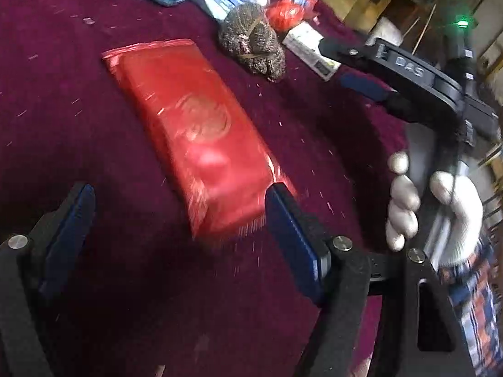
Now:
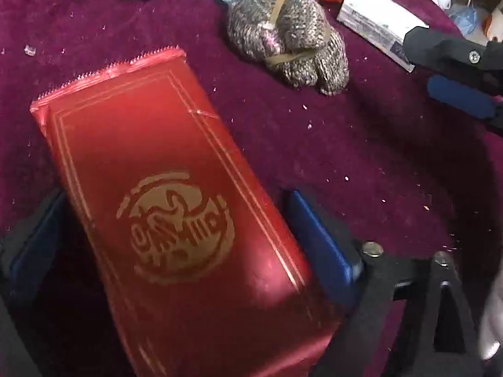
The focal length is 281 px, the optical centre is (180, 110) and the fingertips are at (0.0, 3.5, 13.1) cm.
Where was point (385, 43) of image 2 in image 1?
[311, 61]
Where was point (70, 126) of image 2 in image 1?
[137, 66]
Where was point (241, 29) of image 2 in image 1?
[228, 37]
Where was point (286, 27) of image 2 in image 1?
[254, 39]
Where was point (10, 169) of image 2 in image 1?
[86, 89]
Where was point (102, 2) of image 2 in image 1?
[135, 1]
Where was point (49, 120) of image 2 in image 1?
[121, 62]
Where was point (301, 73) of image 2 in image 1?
[258, 65]
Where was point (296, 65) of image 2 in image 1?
[256, 60]
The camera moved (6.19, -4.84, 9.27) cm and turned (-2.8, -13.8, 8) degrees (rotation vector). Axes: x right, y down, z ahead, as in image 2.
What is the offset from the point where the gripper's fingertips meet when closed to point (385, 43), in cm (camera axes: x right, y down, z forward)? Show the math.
Same point in image 1: (311, 61)
Lens distortion: too large to triangulate
Estimated depth ≈ 15.7 cm
Right of the camera ≈ 14.6 cm
Down from the camera ≈ -4.7 cm
Offset = (right, down, depth) − fingertips = (14.6, -4.7, 15.7) − (0.0, 3.5, 13.1) = (14.6, -8.2, 2.6) cm
Between the fingers? no
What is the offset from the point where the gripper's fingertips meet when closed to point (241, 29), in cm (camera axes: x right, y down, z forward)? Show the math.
Same point in image 1: (228, 37)
Lens distortion: small
Corrected for the turn = (228, 37) rotated by (2.8, 13.8, -8) degrees = (290, 5)
Shift in x = 290 − 241 = 49 px
Pixels from centre = 290 − 180 = 110 px
Depth = (focal length × move right − pixels from centre × move ahead) / shift = (281 × 6.19 − 110 × 9.27) / 49 = (1739.39 − 1019.7) / 49 = 719.69 / 49 = 14.7 cm
Right of the camera ≈ 3.4 cm
Down from the camera ≈ -4.4 cm
Offset = (right, down, depth) − fingertips = (3.4, -4.4, 14.7) − (0.0, 3.5, 13.1) = (3.4, -7.9, 1.6) cm
Between the fingers? no
